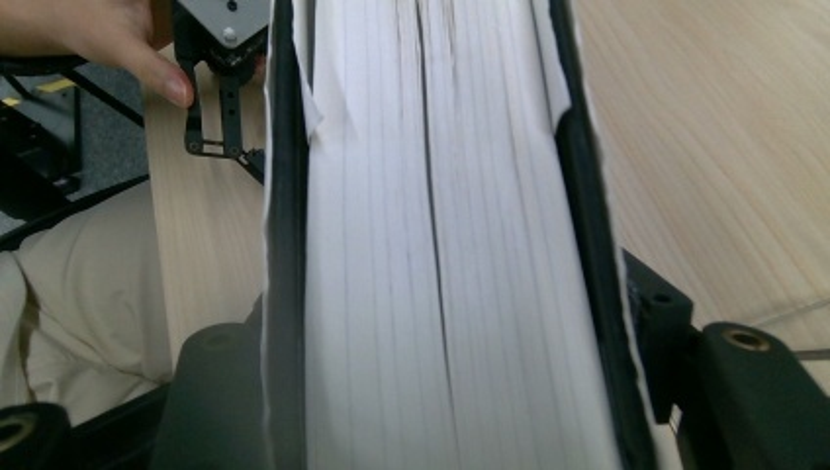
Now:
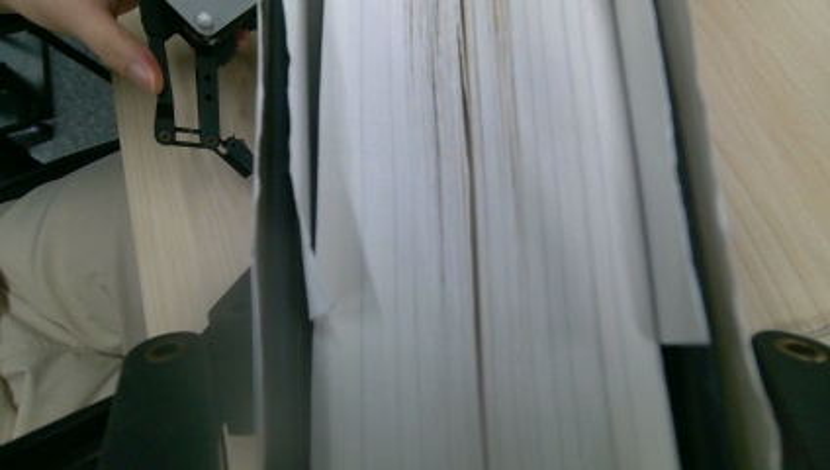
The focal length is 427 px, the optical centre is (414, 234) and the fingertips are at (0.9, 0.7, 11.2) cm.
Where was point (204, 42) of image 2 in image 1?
[227, 63]
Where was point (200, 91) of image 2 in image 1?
[224, 108]
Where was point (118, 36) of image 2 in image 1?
[155, 59]
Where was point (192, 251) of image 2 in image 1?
[212, 259]
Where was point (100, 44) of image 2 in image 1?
[140, 66]
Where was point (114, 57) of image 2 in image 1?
[152, 77]
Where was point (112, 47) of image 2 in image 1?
[150, 69]
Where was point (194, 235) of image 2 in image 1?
[214, 245]
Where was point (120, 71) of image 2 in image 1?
[157, 89]
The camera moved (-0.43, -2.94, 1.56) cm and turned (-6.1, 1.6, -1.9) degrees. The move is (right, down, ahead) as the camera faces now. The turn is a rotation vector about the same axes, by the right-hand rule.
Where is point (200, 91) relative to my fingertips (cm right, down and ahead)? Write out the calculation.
In image 1: (224, 108)
Lens distortion: small
Corrected for the turn = (224, 108) rotated by (6.1, -1.6, 1.9) degrees = (207, 48)
Parallax in y = 48 - 91 = -43 px
Pixels from centre = 48 - 234 = -186 px
Depth = (focal length × move down - pixels from centre × move ahead) / parallax = (427 × (-2.94) - (-186) × 1.56) / (-43) = (-1255.38 - (-290.16)) / (-43) = -965.22 / (-43) = 22.4 cm
Right of the camera = (x - centre x) × depth / focal length = (200 - 414) × 22.4 / 427 = -11.2 cm
Down from the camera = (y - centre y) × depth / focal length = (91 - 234) × 22.4 / 427 = -7.5 cm
Offset = (right, down, depth) - fingertips = (-11.2, -7.5, 22.4) - (0.9, 0.7, 11.2) = (-12.1, -8.2, 11.2) cm
Between the fingers? no
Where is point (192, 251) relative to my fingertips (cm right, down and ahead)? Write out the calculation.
In image 1: (212, 259)
Lens distortion: small
Corrected for the turn = (212, 259) rotated by (6.1, -1.6, 1.9) degrees = (197, 207)
Parallax in y = 207 - 251 = -44 px
Pixels from centre = 207 - 234 = -27 px
Depth = (focal length × move down - pixels from centre × move ahead) / parallax = (427 × (-2.94) - (-27) × 1.56) / (-44) = (-1255.38 - (-42.12)) / (-44) = -1213.26 / (-44) = 27.6 cm
Right of the camera = (x - centre x) × depth / focal length = (192 - 414) × 27.6 / 427 = -14.3 cm
Down from the camera = (y - centre y) × depth / focal length = (251 - 234) × 27.6 / 427 = 1.1 cm
Offset = (right, down, depth) - fingertips = (-14.3, 1.1, 27.6) - (0.9, 0.7, 11.2) = (-15.2, 0.4, 16.4) cm
Between the fingers? no
